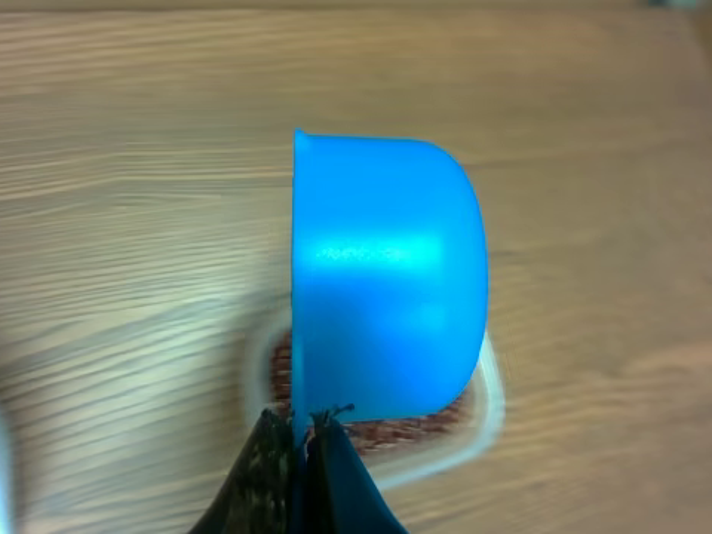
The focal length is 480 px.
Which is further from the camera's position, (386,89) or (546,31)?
(546,31)

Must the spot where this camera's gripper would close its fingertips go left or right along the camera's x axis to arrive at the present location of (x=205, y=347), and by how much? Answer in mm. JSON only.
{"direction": "left", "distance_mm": 101}

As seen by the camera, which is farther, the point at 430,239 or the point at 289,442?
the point at 430,239

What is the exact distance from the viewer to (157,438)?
12.51 inches

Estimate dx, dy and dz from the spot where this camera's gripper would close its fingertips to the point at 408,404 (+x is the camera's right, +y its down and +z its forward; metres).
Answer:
(0.020, -0.006, 0.008)

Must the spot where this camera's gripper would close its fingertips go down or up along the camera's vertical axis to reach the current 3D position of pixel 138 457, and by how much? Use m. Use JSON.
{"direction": "down", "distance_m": 0.094}

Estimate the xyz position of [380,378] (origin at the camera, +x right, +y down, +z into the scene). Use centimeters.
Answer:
(0.5, 2.2, 9.7)

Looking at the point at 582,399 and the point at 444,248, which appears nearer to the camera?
the point at 444,248

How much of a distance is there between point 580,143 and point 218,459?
442 millimetres

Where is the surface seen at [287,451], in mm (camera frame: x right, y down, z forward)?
(-11, 29, 75)

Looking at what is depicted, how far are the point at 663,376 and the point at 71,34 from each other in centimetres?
58.9

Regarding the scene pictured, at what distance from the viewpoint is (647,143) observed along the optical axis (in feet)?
1.718

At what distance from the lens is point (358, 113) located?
1.402ft

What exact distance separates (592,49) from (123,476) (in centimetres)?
59.7

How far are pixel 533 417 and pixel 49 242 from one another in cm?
39.9

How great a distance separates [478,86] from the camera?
0.476 m

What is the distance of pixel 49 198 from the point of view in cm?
33.1

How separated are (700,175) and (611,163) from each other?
0.365ft

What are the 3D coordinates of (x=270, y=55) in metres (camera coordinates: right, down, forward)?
(-0.075, -0.186, 0.415)

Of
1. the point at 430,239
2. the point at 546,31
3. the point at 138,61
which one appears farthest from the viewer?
the point at 546,31

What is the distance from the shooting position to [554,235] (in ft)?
1.507

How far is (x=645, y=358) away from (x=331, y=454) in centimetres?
46.9

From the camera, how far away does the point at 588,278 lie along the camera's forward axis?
459mm

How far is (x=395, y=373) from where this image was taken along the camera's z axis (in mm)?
97

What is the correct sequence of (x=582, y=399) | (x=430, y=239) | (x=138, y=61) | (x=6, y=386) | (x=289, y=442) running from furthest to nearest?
(x=582, y=399)
(x=138, y=61)
(x=6, y=386)
(x=430, y=239)
(x=289, y=442)

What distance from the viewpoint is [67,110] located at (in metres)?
0.351

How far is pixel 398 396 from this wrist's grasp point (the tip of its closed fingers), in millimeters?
20
